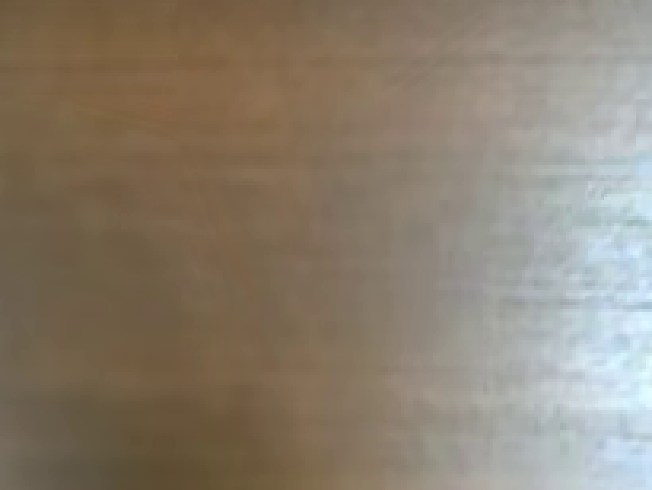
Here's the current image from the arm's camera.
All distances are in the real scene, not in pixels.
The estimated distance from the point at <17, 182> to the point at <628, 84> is 0.159 metres.
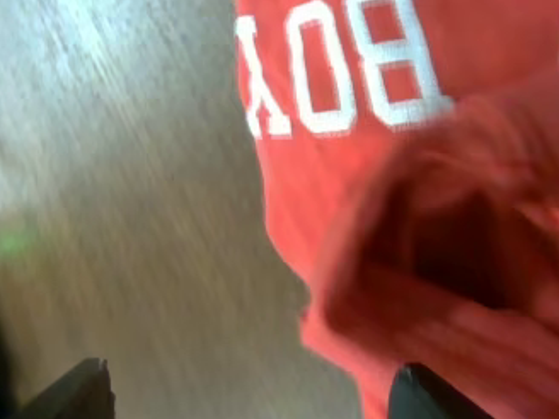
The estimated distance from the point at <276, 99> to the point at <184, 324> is 0.116 metres.
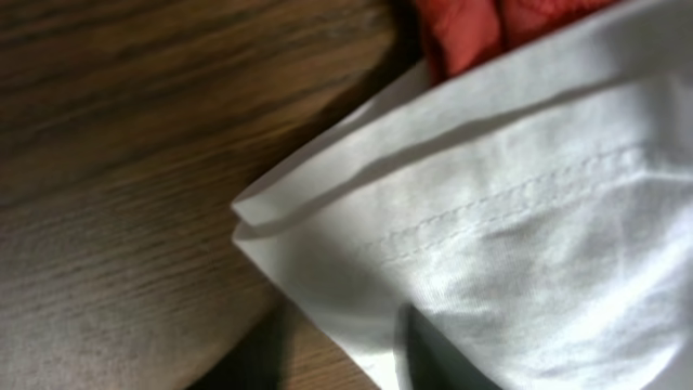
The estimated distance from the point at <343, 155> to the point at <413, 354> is 0.047 metres.
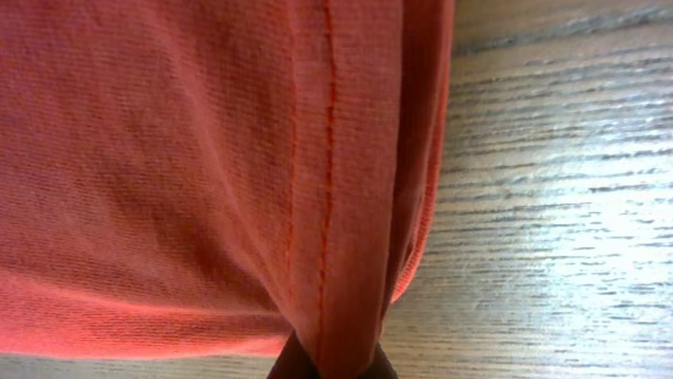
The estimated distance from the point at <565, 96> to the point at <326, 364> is 0.061 metres.
